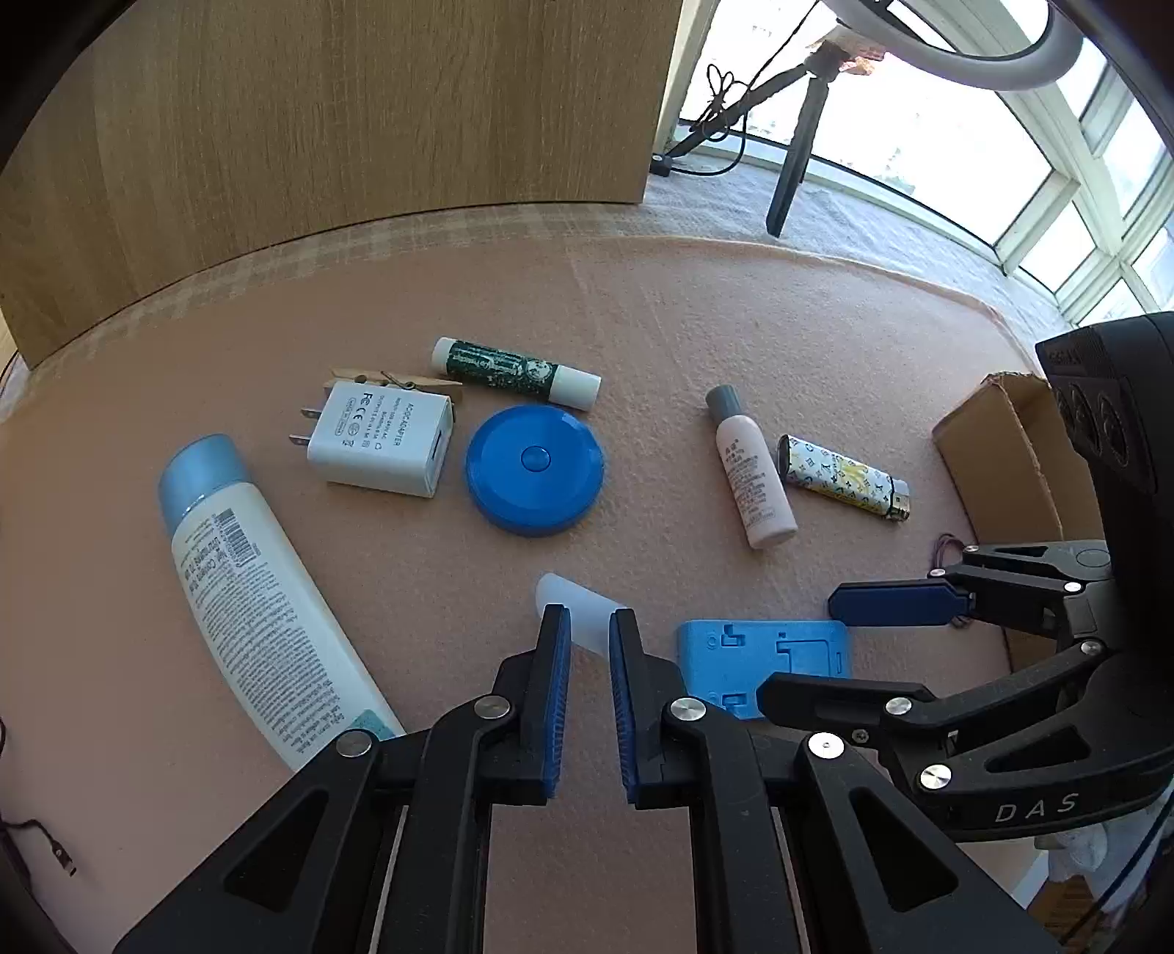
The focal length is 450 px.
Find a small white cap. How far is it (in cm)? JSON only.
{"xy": [572, 389], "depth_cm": 17.6}
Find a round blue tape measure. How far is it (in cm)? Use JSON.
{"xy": [532, 461], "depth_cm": 15.9}
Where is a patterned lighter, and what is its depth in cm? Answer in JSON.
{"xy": [808, 465], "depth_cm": 18.5}
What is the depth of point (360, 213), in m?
0.219
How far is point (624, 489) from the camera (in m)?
0.176
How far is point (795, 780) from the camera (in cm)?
6.2
